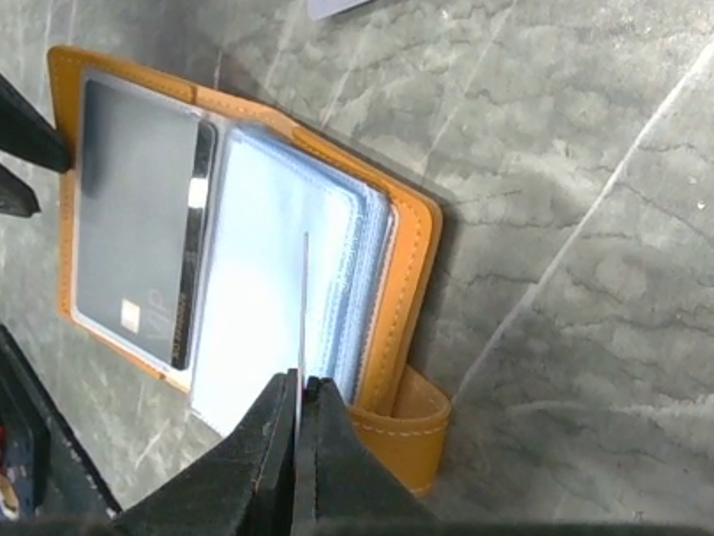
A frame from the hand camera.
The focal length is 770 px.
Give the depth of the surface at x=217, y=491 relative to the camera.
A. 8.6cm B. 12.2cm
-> A
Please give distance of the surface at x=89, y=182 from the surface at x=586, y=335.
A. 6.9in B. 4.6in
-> A
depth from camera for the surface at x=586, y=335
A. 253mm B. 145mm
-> B
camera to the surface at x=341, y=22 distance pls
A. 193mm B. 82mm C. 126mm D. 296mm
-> A
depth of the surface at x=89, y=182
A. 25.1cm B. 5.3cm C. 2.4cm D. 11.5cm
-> A
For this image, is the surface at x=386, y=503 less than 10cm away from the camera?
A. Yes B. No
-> A
